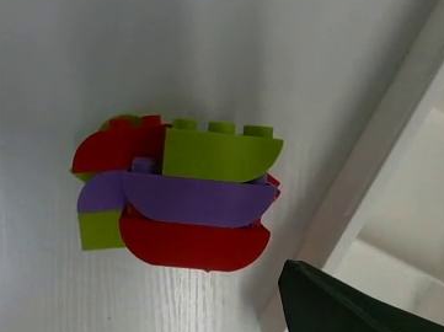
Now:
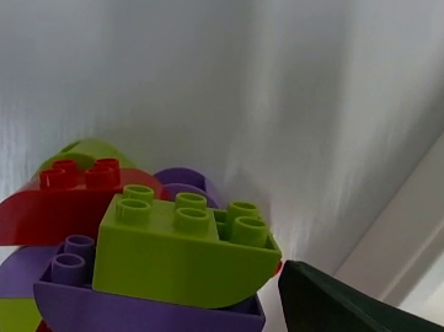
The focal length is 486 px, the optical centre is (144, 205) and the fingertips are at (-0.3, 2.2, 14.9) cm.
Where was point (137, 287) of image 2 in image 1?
[191, 170]
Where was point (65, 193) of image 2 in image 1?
[129, 130]
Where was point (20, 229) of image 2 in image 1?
[98, 157]
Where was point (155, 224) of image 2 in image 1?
[200, 128]
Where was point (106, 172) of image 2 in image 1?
[155, 116]
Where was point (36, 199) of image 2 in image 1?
[108, 135]
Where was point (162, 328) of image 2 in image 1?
[210, 199]
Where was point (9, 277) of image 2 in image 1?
[89, 196]
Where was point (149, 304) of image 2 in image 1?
[200, 182]
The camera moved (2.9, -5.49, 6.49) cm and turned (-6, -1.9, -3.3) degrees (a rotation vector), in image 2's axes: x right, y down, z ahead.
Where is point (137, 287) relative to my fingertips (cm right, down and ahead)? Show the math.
Match in image 1: (191, 170)
Lens distortion: small
Without the rotation = (191, 170) rotated by (6, 1.9, 3.3) degrees = (212, 121)
Parallax in y = 121 − 287 = -166 px
Pixels from centre = 121 − 205 = -84 px
Depth = (focal length × move down − pixels from centre × move ahead) ÷ parallax = (486 × (-5.49) − (-84) × 6.49) ÷ (-166) = (-2668.14 − (-545.16)) ÷ (-166) = -2122.98 ÷ (-166) = 12.8 cm
Right of the camera = (x − centre x) × depth ÷ focal length = (137 − 144) × 12.8 ÷ 486 = -0.2 cm
Down from the camera = (y − centre y) × depth ÷ focal length = (287 − 205) × 12.8 ÷ 486 = 2.2 cm
Offset = (right, down, depth) − fingertips = (-0.2, 2.2, 12.8) − (-0.3, 2.2, 14.9) = (0.1, 0.0, -2.1) cm
Is that point where the fingertips would close? maybe
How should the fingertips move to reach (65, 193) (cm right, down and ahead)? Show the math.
Match in image 1: (129, 130)
Lens distortion: small
Without the rotation = (129, 130) rotated by (6, 1.9, 3.3) degrees = (151, 77)
Parallax in y = 77 − 193 = -116 px
Pixels from centre = 77 − 205 = -128 px
Depth = (focal length × move down − pixels from centre × move ahead) ÷ parallax = (486 × (-5.49) − (-128) × 6.49) ÷ (-116) = (-2668.14 − (-830.72)) ÷ (-116) = -1837.42 ÷ (-116) = 15.8 cm
Right of the camera = (x − centre x) × depth ÷ focal length = (65 − 144) × 15.8 ÷ 486 = -2.6 cm
Down from the camera = (y − centre y) × depth ÷ focal length = (193 − 205) × 15.8 ÷ 486 = -0.4 cm
Offset = (right, down, depth) − fingertips = (-2.6, -0.4, 15.8) − (-0.3, 2.2, 14.9) = (-2.3, -2.6, 0.9) cm
Is that point where the fingertips would close? no
